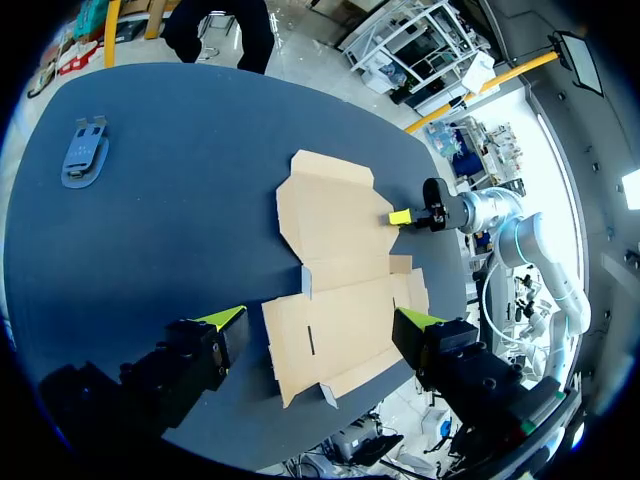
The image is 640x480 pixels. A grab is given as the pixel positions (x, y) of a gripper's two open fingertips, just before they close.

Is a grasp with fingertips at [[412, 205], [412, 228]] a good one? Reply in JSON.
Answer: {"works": true}

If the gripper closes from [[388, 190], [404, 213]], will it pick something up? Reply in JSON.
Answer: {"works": false, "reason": "finger_hits_object"}

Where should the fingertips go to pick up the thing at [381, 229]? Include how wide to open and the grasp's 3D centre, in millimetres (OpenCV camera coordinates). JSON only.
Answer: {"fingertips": [[404, 203], [405, 233]], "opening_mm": 65, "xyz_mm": [165, -33, 394]}

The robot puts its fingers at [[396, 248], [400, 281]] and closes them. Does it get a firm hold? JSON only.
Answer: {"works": true}

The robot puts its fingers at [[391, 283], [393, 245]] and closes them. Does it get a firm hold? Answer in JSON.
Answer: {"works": false, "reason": "slips"}

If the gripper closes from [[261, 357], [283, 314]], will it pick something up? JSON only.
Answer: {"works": false, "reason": "finger_hits_object"}

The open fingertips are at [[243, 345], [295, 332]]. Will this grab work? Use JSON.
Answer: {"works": true}

